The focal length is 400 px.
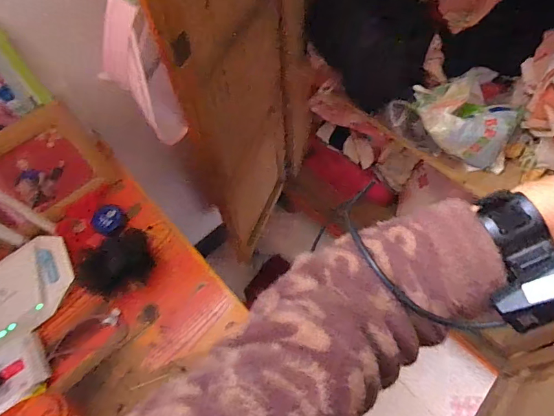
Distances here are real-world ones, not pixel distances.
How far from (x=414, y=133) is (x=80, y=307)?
686 millimetres

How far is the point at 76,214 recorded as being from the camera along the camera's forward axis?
0.68 m

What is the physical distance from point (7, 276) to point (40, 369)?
15.9cm

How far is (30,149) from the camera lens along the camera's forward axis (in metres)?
0.63

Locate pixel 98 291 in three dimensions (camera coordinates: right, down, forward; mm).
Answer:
(-277, 129, 628)

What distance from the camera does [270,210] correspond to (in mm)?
1321

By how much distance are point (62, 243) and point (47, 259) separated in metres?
0.03

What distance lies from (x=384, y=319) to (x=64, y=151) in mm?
591

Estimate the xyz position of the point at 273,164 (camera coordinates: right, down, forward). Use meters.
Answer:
(-0.011, -0.135, 1.222)

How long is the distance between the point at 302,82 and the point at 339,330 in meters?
0.86

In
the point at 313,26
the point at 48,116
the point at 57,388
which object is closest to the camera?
the point at 57,388

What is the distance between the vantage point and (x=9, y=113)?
0.61 meters

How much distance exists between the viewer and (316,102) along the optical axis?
1128 mm

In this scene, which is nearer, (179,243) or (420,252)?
(420,252)

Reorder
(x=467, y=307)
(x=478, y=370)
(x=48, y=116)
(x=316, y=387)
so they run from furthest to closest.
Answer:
(x=478, y=370)
(x=48, y=116)
(x=467, y=307)
(x=316, y=387)

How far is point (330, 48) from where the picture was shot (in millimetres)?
914

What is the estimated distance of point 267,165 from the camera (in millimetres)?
1217

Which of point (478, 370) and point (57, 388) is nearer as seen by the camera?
point (57, 388)

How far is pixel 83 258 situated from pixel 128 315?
12.1 cm

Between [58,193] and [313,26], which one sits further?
[313,26]

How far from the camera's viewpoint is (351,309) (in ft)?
0.91

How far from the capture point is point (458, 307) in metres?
0.29

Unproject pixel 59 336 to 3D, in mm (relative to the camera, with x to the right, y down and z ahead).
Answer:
(-320, 189, 598)
